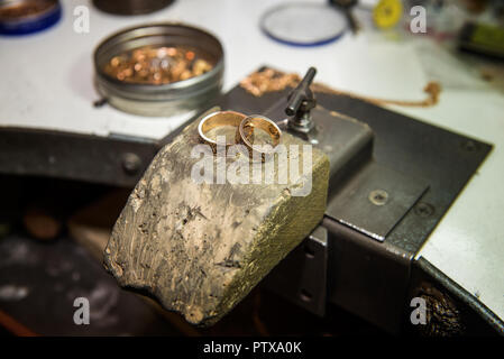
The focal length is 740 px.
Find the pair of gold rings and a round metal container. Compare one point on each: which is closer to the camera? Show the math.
Pair of gold rings: at (240, 130), depth ≈ 33.1 cm
Round metal container: at (161, 92), depth ≈ 42.7 cm
Depths: 33.1 < 42.7
Closer to the camera: pair of gold rings
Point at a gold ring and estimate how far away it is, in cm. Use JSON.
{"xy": [219, 122], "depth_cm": 35.1}
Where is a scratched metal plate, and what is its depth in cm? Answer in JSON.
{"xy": [375, 200], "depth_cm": 37.1}
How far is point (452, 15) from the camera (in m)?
0.55
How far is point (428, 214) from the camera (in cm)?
36.8
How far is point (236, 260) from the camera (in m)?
0.31
